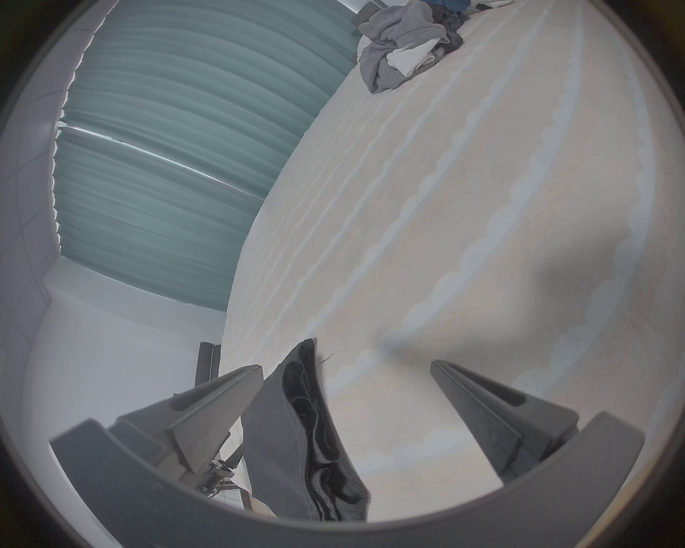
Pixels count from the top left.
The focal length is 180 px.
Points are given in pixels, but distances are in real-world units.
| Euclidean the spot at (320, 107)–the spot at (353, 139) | 1.263 metres. |
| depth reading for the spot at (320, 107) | 1.087 metres. |
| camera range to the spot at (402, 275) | 0.143 metres. |
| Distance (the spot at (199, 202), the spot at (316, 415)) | 1.811 metres. |
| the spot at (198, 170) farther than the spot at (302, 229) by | 0.760 metres. |
